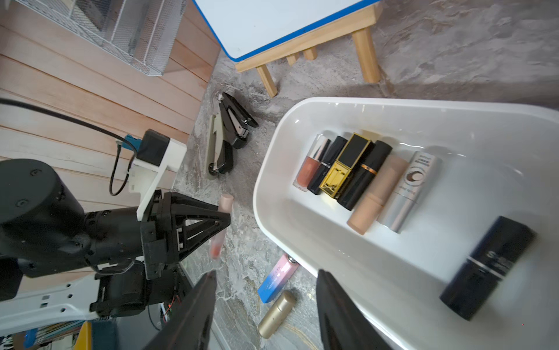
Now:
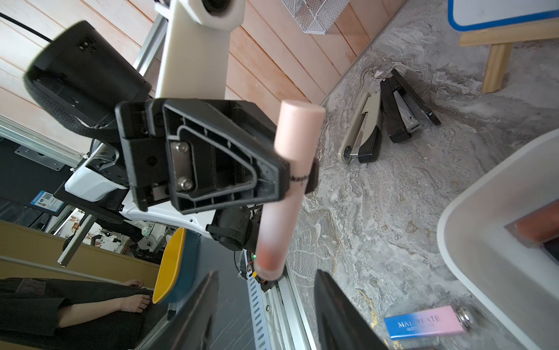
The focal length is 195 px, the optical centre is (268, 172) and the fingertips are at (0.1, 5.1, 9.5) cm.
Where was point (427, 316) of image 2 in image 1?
[275, 270]
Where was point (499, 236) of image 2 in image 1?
[294, 190]
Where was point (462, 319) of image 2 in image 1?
[290, 259]
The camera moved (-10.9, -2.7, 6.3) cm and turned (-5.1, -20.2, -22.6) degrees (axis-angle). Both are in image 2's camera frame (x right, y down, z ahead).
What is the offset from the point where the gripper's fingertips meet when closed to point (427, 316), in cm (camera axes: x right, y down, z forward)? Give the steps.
In image 1: (275, 270)
Lens distortion: small
Without the rotation = (275, 270) rotated by (5.1, 20.2, 22.6) degrees = (308, 262)
Shift in x = 308 - 427 = -119 px
Pixels from centre = 308 - 268 = 40 px
Depth = (focal length * move right - pixels from centre * move ahead) / shift = (195 * (-10.9) - 40 * 6.3) / (-119) = (-2125.5 - 252) / (-119) = -2377.5 / (-119) = 20.0 cm
Right of the camera ~ 16.4 cm
Down from the camera ~ 13.8 cm
Offset = (right, down, depth) - fingertips = (16.4, 13.8, 20.0) - (0.1, 5.1, 9.5) = (16.3, 8.7, 10.5) cm
Would closing now pinch that exact spot? no
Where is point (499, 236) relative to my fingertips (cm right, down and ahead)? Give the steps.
In image 1: (294, 190)
Lens distortion: small
Without the rotation = (294, 190) rotated by (5.1, 20.2, 22.6) degrees = (361, 198)
Shift in x = 361 - 499 = -138 px
Pixels from centre = 361 - 268 = 93 px
Depth = (focal length * move right - pixels from centre * move ahead) / shift = (195 * (-10.9) - 93 * 6.3) / (-138) = (-2125.5 - 585.9) / (-138) = -2711.4 / (-138) = 19.6 cm
Right of the camera ~ 23.2 cm
Down from the camera ~ 6.0 cm
Offset = (right, down, depth) - fingertips = (23.2, 6.0, 19.6) - (0.1, 5.1, 9.5) = (23.1, 0.9, 10.1) cm
Would closing now pinch that exact spot? no
